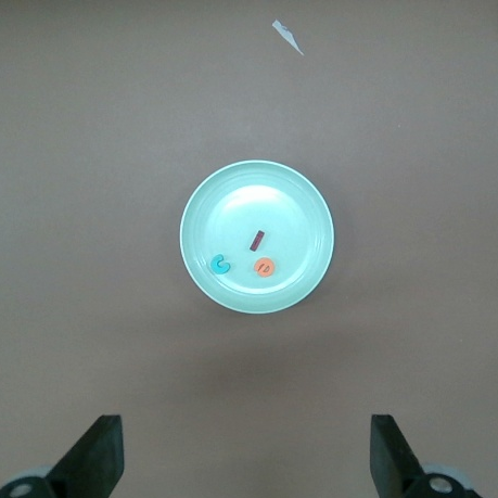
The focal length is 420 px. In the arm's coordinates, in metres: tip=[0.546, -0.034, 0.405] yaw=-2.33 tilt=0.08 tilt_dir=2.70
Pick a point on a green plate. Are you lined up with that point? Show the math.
Green plate: pixel (294, 207)
Spot straight below the gripper: (259, 263)
Gap right in the picture ≈ 0.047 m
Gap up in the picture ≈ 0.072 m
Picture right, in the arm's axes = (cos(yaw), sin(yaw)) = (cos(-2.33), sin(-2.33)) = (-0.688, -0.725)
Picture up, in the arm's axes = (-sin(yaw), cos(yaw)) = (0.725, -0.688)
Move = gap right × picture right + gap up × picture up = 0.047 × (-0.688, -0.725) + 0.072 × (0.725, -0.688) = (0.020, -0.084) m
Target = tip + move = (0.546, -0.034) + (0.020, -0.084) = (0.566, -0.118) m
Length of the move = √(0.020² + (-0.084)²) = 0.086 m
Lined up (within 0.02 m)? 0.086 ≥ 0.02, so no
